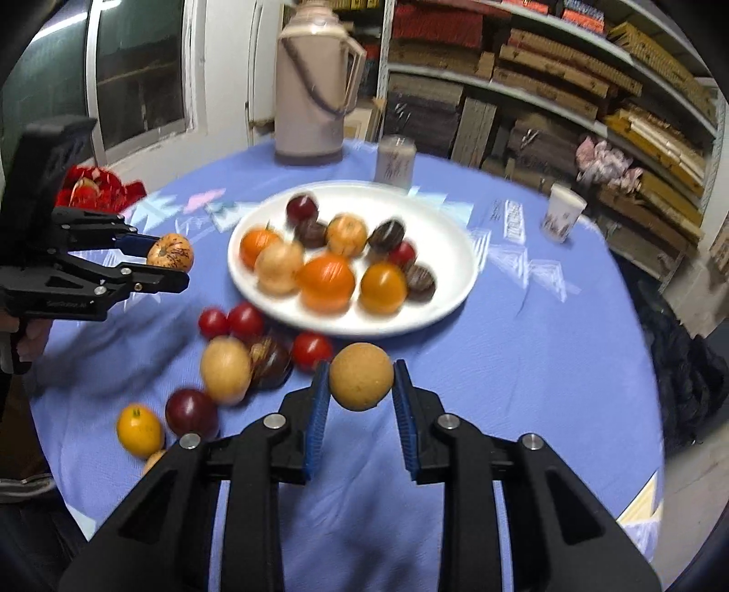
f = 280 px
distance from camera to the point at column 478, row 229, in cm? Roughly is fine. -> 39 cm
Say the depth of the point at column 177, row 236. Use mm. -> 171 mm
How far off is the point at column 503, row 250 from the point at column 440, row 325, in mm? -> 191 mm
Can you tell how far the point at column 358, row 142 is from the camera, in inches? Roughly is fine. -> 26 in
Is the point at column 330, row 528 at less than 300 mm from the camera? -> yep
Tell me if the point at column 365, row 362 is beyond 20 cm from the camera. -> nope
